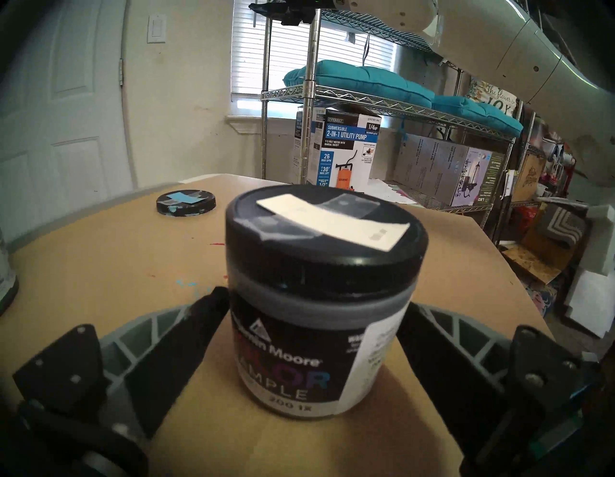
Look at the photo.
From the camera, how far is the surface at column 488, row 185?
112.7 cm
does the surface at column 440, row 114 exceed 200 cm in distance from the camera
no
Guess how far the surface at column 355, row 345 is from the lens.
6.8 cm
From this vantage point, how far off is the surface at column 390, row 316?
6.8 cm
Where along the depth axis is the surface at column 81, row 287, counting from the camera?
13.6 cm
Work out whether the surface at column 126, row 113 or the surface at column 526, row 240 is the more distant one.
the surface at column 526, row 240
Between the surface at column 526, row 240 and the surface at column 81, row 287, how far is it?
219.7 cm
